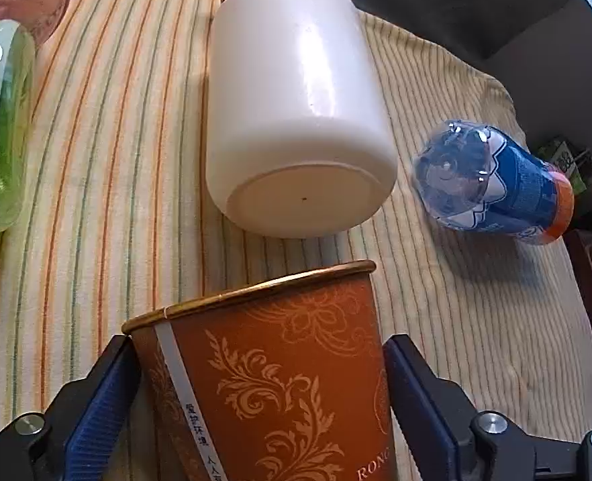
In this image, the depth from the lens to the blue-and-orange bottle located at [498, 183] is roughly twenty centimetres.
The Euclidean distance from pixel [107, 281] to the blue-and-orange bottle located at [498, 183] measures nineteen centimetres.
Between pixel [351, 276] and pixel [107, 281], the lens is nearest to pixel [351, 276].
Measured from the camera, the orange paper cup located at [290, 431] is eight centimetres away.
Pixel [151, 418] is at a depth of twelve centimetres.
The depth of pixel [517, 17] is forty centimetres.
